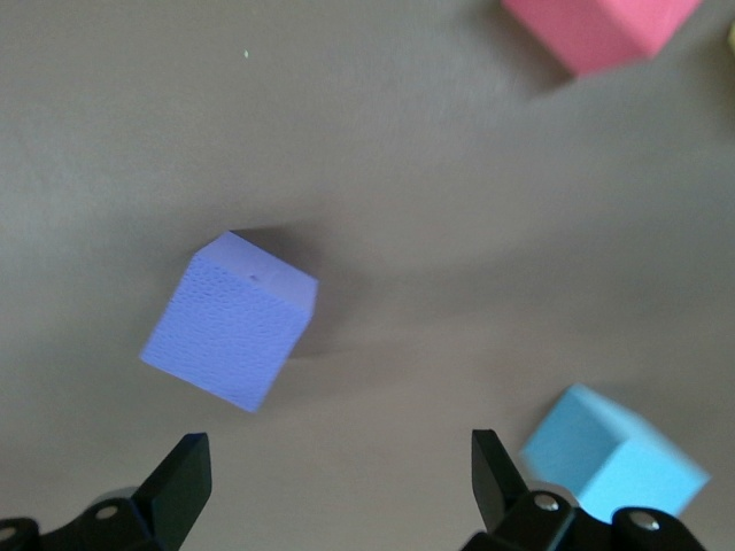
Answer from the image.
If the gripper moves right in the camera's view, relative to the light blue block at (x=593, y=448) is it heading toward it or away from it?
Toward it.
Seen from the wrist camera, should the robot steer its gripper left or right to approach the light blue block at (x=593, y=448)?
Right.
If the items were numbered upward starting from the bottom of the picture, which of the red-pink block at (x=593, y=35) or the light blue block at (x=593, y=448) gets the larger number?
The red-pink block.
